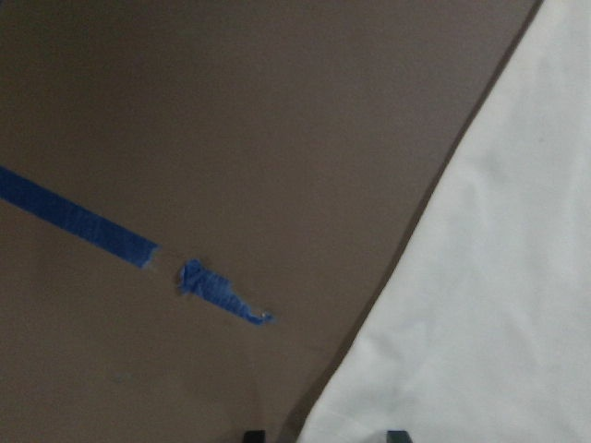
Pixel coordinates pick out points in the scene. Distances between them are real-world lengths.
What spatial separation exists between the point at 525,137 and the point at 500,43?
0.118 feet

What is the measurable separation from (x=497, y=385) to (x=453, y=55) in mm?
124

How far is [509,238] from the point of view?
16.1 cm

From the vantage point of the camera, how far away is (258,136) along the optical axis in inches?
6.15

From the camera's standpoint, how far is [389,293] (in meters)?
0.159

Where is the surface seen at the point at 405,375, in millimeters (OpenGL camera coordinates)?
(41, -56, -160)

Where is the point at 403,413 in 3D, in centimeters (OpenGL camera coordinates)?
(4.0, -7.0, -16.0)

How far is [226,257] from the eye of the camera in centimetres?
15.6

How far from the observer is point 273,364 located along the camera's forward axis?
0.157m

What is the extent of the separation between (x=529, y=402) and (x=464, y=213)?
0.076 meters

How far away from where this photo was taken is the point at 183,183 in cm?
15.5

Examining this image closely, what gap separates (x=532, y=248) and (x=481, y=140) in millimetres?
45

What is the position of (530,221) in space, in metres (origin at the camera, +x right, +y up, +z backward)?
(0.088, 0.001, -0.161)

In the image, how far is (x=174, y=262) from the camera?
0.155m

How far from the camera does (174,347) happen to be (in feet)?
0.510

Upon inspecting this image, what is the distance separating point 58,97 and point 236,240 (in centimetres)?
8.1

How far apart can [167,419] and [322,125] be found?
0.121m

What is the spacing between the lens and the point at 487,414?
6.34 inches
